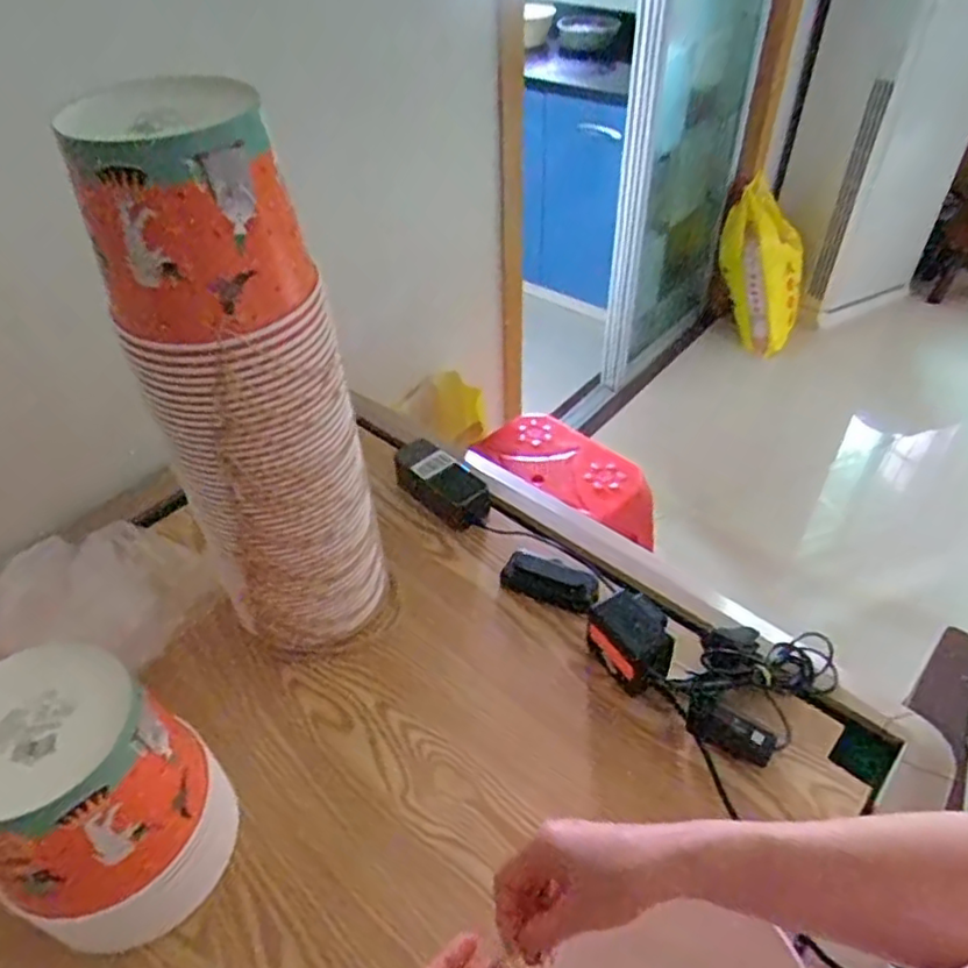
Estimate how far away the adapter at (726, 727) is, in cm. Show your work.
Edges: (666, 684), (837, 684)
Actual size ≈ 17.0 cm
Size in the image = 837 - 666 = 171 px
Focal length ≈ 720 px
Distance = focal length * actual size / size in the image = 720 * 17.0 / 171 = 71.6 cm
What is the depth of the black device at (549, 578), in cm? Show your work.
Edges: (503, 567), (598, 597)
Actual size ≈ 11.3 cm
Size in the image = sqrt((598 - 503)^2 + (597 - 567)^2) = 100 px
Distance = focal length * actual size / size in the image = 720 * 11.3 / 100 = 81.4 cm
